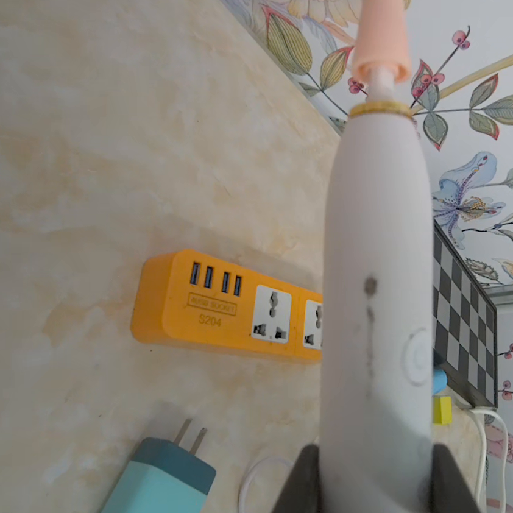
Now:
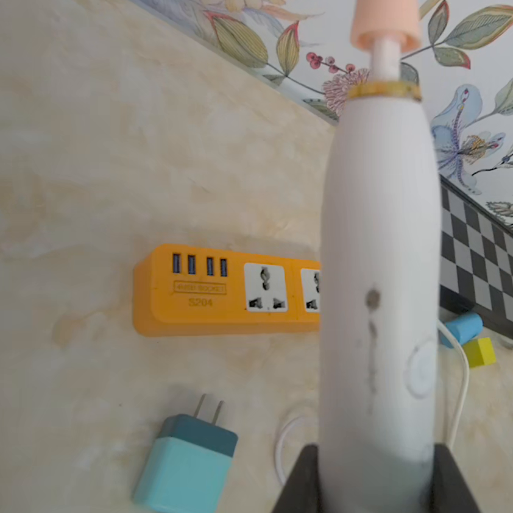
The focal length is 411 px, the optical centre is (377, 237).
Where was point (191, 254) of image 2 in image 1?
[210, 266]
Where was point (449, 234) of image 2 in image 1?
[437, 288]
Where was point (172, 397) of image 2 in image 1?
[154, 415]
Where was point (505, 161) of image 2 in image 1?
[497, 228]
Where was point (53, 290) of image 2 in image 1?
[57, 274]
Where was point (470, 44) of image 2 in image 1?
[505, 119]
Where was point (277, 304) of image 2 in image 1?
[279, 333]
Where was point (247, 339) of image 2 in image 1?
[236, 361]
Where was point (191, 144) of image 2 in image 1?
[224, 140]
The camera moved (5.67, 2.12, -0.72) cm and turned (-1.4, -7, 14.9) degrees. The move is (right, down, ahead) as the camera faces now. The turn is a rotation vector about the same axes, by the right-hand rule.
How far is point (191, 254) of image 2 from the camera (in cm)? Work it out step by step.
Same point in image 1: (210, 266)
Lens distortion: small
Corrected for the turn = (210, 266) rotated by (1.4, 7, -14.9) degrees = (277, 289)
Shift in x = 277 - 191 = 86 px
Pixels from centre = 277 - 377 = -100 px
Depth = (focal length * move right - pixels from centre * move ahead) / shift = (411 * 5.67 - (-100) * (-0.72)) / 86 = (2330.37 - 72) / 86 = 2258.37 / 86 = 26.3 cm
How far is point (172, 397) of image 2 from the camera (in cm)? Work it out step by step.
Same point in image 1: (154, 415)
Lens distortion: small, but non-square pixels can throw off triangulation
Depth: about 25.6 cm
